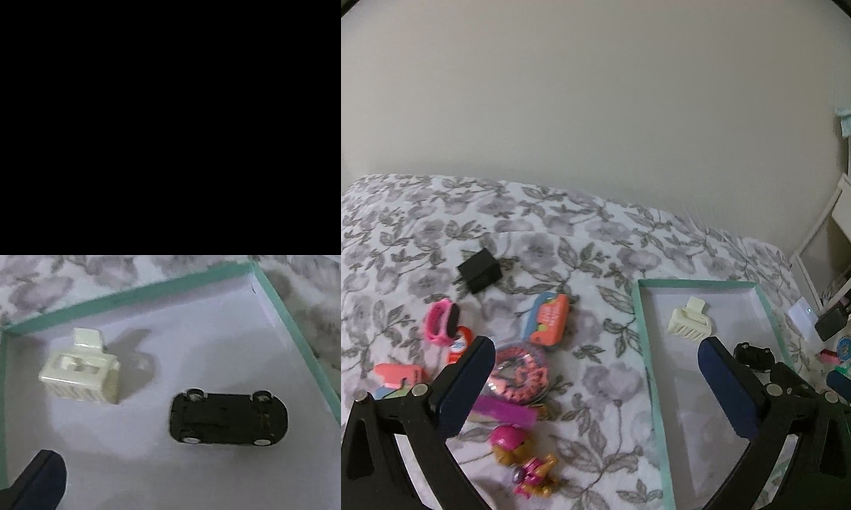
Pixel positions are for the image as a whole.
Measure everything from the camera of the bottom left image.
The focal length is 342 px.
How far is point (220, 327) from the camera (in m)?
0.292
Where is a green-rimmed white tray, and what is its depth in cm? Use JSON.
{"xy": [287, 318], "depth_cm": 26.4}
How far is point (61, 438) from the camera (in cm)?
23.6
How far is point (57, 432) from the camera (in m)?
0.239
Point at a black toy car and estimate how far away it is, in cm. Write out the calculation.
Location: (229, 419)
Endpoints: (169, 415), (288, 418)
Apparent size = sqrt((288 - 169)**2 + (418 - 415)**2) = 119 px
Real size ~ 7.7 cm
Depth = focal length * real size / apparent size = 342 * 7.7 / 119 = 22.1 cm
